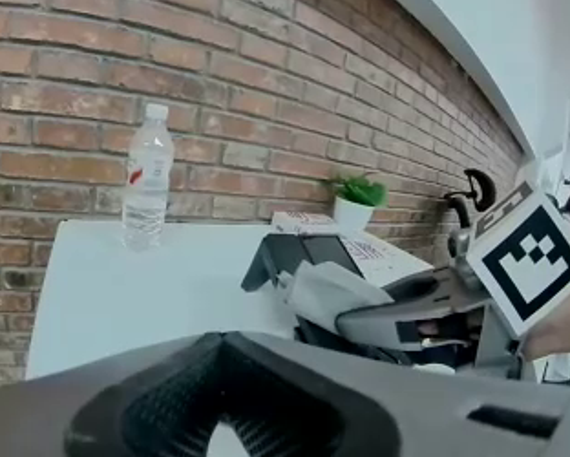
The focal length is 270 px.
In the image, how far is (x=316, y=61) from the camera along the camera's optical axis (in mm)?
604

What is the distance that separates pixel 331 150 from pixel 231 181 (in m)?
0.304

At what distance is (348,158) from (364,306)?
60.8 centimetres

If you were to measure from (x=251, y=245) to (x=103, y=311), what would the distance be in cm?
32.9

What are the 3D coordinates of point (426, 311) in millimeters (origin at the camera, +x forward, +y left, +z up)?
(198, -104, -61)

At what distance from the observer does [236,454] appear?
6.83 inches

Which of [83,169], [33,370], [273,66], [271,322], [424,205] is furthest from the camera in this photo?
[424,205]

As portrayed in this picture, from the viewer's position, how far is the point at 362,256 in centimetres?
54.6

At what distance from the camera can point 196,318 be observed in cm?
30.1

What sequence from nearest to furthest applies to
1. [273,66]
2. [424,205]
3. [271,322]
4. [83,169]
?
1. [271,322]
2. [83,169]
3. [273,66]
4. [424,205]

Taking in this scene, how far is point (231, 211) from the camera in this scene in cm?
61.6

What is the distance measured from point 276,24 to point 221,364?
636mm

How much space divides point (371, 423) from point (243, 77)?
0.583 meters

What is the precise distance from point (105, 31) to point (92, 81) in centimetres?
9.0

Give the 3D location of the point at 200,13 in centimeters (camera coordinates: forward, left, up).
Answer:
(40.9, 14.0, 40.3)

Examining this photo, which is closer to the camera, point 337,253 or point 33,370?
point 33,370

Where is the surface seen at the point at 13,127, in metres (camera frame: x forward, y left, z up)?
(0.292, 0.434, 0.161)

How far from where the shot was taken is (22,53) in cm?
25.8

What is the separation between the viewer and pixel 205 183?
55.1 cm

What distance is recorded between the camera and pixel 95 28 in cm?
31.4

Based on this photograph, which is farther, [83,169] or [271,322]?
[83,169]

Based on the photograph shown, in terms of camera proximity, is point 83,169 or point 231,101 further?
point 231,101

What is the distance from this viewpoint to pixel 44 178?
0.355 m
